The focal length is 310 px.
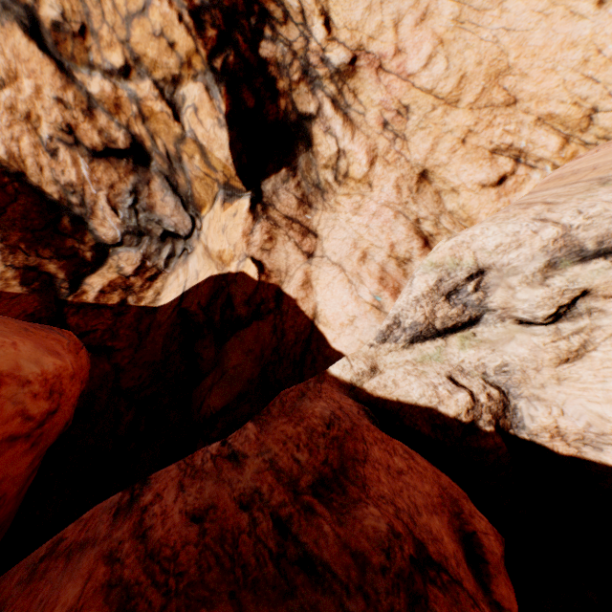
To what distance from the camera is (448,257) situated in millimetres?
6262

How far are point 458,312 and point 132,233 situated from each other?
1327cm

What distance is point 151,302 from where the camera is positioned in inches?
485

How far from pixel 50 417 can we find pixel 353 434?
529cm

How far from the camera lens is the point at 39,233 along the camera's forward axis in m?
12.2

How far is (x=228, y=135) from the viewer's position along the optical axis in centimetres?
993

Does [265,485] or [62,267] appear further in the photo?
[62,267]

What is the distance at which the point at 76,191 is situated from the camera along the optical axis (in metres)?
12.7

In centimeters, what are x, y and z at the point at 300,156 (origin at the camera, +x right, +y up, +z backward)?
(-19, 548, -1120)

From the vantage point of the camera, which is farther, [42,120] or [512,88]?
[42,120]

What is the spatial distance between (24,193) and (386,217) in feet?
47.1

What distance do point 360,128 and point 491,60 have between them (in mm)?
4104

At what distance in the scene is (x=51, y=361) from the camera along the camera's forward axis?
555 centimetres

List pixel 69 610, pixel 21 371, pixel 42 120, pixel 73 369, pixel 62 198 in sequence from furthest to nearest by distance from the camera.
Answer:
1. pixel 62 198
2. pixel 42 120
3. pixel 73 369
4. pixel 21 371
5. pixel 69 610

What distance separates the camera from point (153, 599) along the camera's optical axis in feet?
10.3

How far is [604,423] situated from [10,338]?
9926 millimetres

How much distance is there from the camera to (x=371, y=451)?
4402 mm

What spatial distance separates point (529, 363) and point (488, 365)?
677mm

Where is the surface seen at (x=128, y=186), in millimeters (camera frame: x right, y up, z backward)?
(-7128, 4784, -12297)

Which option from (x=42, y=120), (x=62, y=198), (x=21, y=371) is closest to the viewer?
(x=21, y=371)

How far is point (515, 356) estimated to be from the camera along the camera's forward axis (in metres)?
5.88

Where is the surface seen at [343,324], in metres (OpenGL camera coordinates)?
(1.00, -0.49, -8.09)
